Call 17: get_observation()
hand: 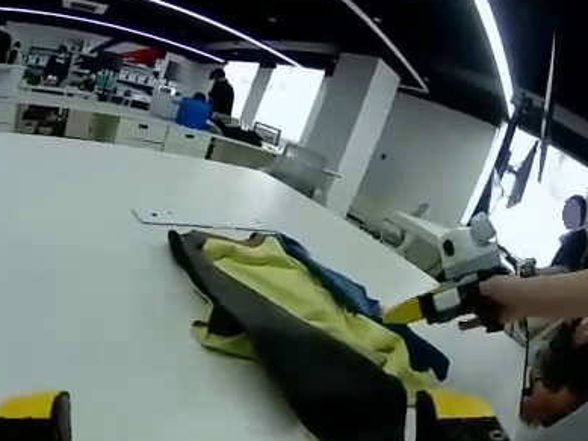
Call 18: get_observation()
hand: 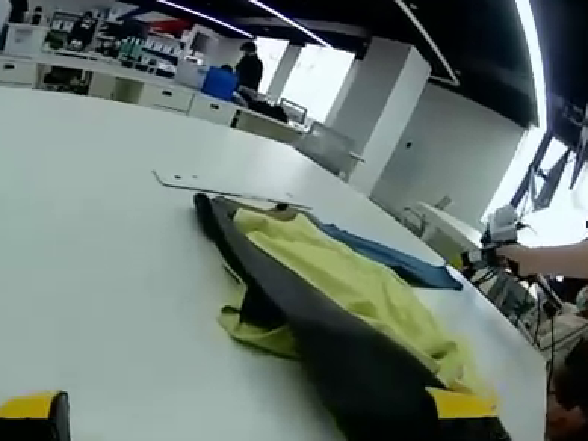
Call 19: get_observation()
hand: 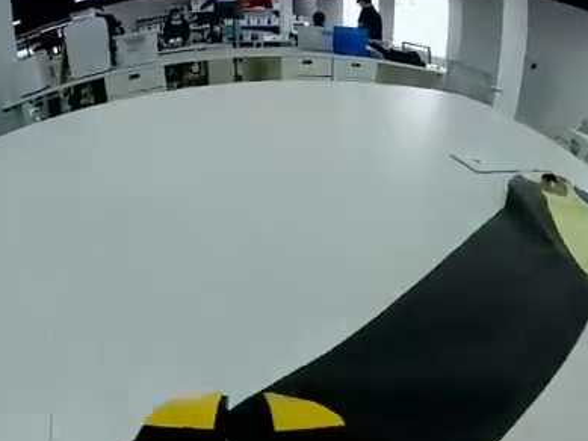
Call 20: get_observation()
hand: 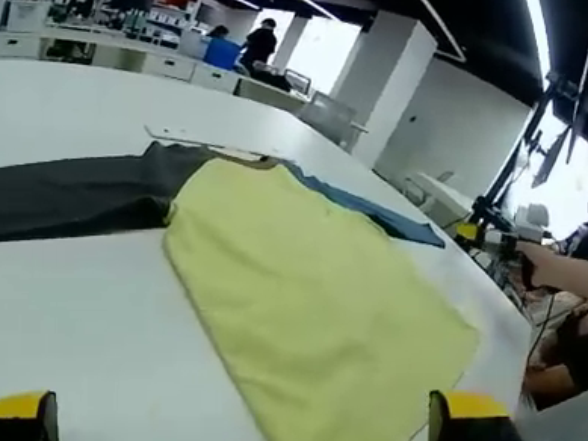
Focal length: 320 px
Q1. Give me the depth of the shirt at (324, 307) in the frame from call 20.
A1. 26 cm.

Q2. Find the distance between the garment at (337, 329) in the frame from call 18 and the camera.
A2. 21 cm.

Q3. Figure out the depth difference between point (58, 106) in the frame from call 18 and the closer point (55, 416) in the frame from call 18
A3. 49 cm.

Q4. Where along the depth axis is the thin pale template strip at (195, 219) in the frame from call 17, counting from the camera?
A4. 53 cm.

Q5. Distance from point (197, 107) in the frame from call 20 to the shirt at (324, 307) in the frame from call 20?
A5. 59 cm.

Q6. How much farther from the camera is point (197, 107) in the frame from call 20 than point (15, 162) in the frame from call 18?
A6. 41 cm.

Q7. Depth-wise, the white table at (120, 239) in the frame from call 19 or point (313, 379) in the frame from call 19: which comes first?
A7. Point (313, 379) in the frame from call 19.

